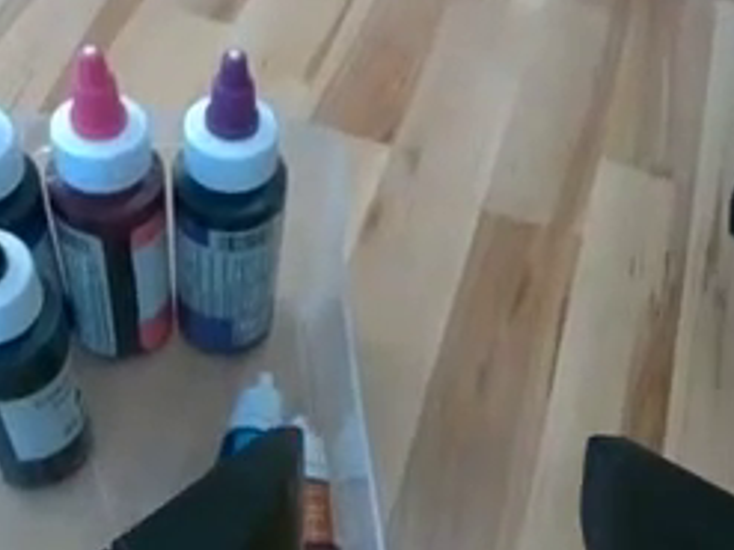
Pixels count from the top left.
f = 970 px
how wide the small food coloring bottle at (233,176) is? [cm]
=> 3.2 cm.
